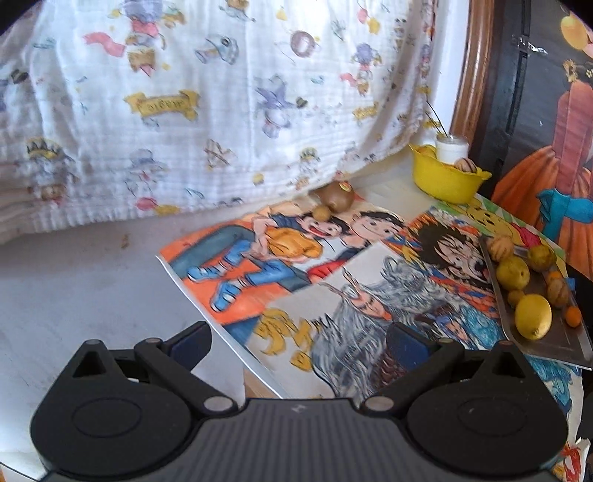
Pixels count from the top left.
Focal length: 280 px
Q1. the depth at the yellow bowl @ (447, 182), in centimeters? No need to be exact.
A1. about 53 centimeters

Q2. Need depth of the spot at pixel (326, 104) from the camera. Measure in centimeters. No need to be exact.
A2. about 32 centimeters

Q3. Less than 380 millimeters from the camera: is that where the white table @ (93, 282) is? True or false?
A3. true

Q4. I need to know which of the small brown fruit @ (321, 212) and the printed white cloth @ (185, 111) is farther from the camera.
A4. the small brown fruit

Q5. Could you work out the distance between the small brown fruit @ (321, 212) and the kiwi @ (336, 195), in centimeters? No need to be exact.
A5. about 4 centimeters

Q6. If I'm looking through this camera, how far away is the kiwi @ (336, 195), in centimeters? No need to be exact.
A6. about 42 centimeters

